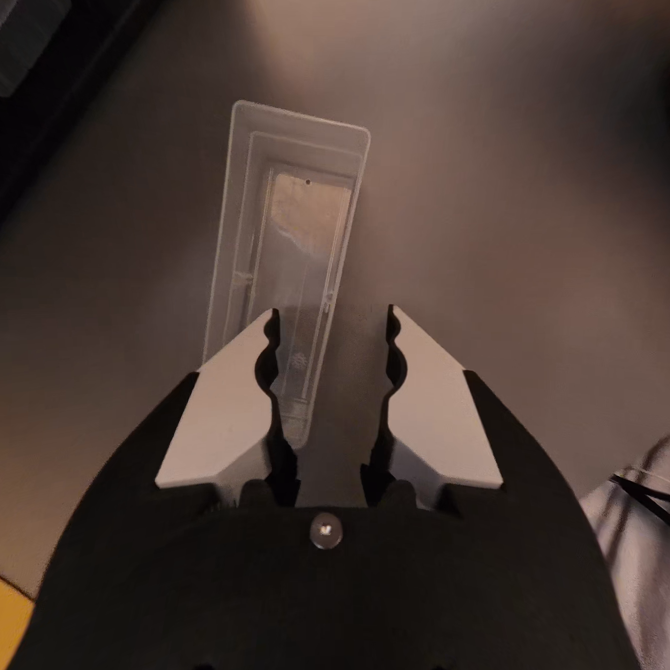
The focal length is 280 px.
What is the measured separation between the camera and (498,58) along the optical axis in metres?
0.139

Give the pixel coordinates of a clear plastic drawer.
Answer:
(290,261)

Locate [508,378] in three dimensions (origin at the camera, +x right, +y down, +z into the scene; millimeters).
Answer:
(105, 26, 170)

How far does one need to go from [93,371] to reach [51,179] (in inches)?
4.24

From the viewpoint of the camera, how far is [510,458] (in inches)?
2.59

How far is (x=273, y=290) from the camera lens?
0.530 feet

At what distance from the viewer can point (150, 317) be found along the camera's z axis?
165mm

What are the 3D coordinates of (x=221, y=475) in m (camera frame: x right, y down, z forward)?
(-0.025, 0.031, 0.063)

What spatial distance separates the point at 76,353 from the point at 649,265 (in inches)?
13.16

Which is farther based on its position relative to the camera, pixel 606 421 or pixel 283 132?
pixel 606 421

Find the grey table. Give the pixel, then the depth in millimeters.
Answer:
(471, 217), 153 millimeters

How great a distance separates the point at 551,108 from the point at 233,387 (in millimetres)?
201

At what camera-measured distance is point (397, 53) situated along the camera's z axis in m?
0.139

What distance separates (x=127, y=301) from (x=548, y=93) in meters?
0.250

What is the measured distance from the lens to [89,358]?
17.0 cm

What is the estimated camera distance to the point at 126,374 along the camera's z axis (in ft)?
0.563

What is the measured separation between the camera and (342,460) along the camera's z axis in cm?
18.1

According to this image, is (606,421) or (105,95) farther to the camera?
(606,421)
